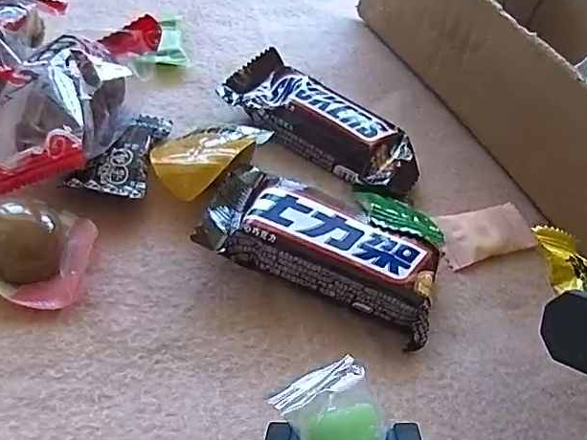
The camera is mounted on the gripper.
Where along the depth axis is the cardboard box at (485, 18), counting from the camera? It's 9.1 inches away.
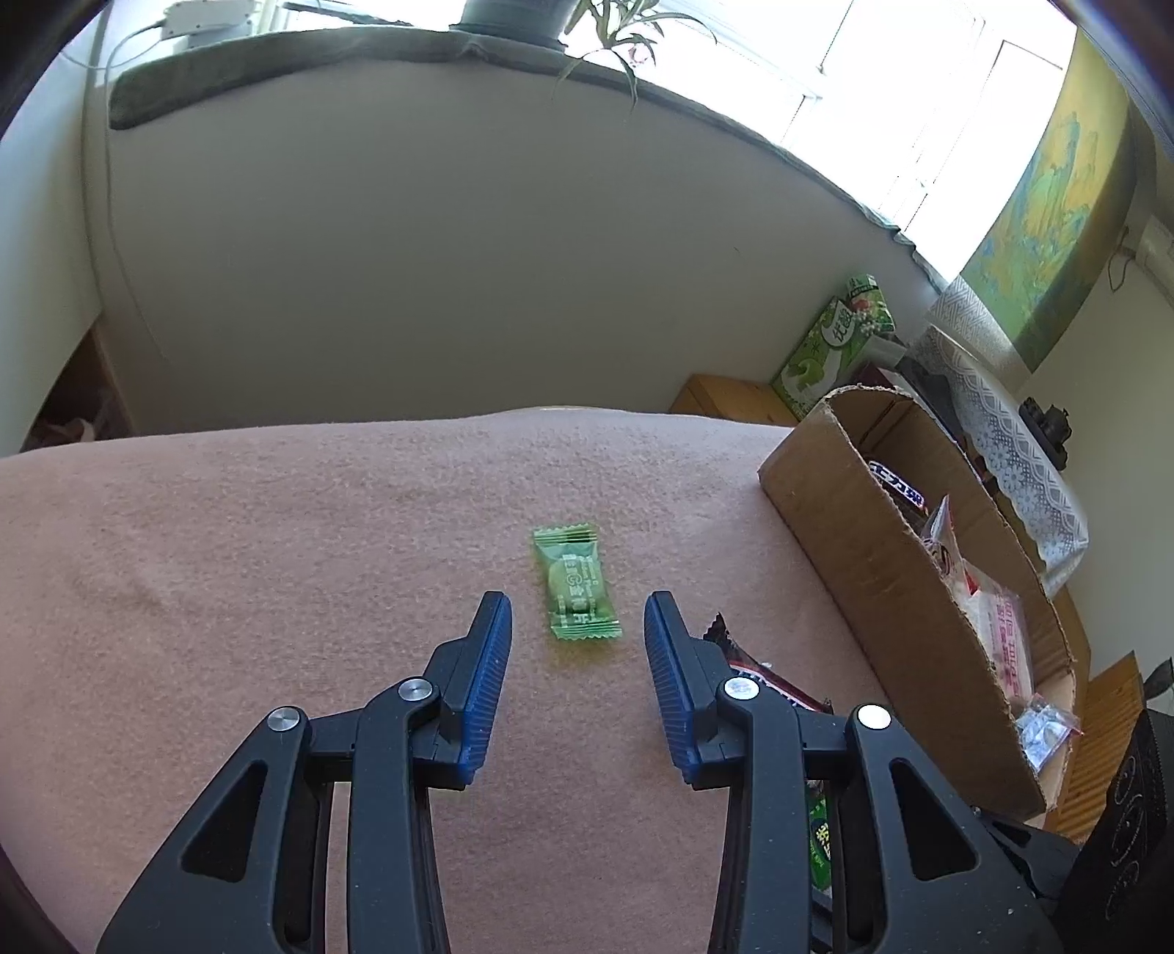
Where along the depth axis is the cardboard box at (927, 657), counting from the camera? It's 5.7 inches away.
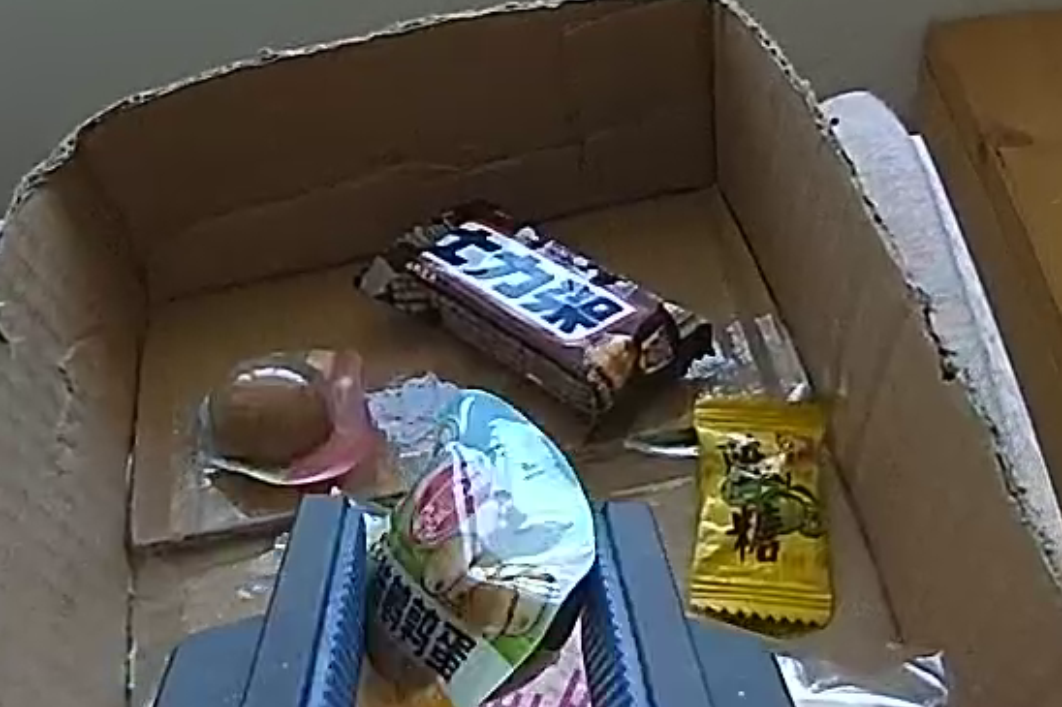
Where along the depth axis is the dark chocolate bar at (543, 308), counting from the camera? It's 9.9 inches away.
